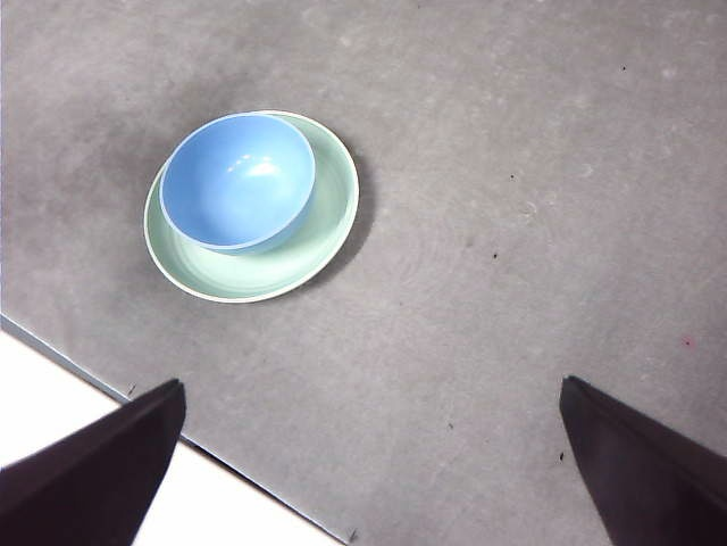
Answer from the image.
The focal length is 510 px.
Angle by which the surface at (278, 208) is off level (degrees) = 12°
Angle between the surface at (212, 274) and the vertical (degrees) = 81°
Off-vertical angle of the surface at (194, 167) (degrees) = 23°
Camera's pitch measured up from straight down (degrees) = 24°
